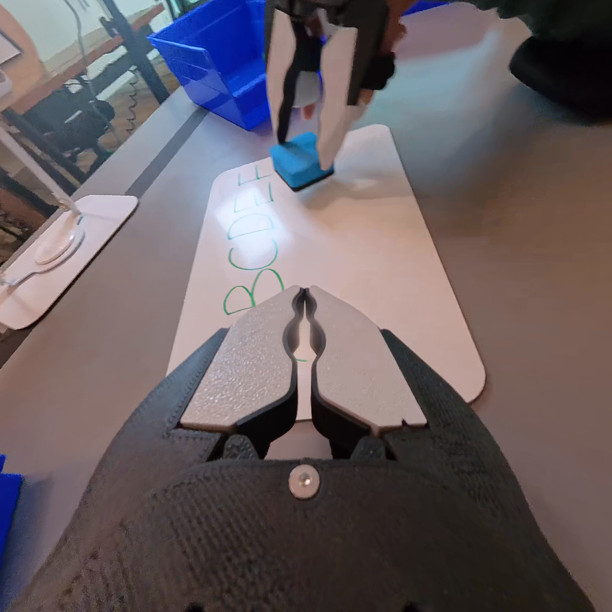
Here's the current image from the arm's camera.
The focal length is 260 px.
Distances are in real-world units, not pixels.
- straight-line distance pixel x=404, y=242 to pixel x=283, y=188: 16.1 cm.
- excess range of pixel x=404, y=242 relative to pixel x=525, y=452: 8.3 cm.
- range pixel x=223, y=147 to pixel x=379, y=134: 23.9 cm.
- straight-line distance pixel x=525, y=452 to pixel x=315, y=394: 13.5 cm.
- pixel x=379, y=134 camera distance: 29.9 cm.
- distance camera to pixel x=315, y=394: 7.2 cm.
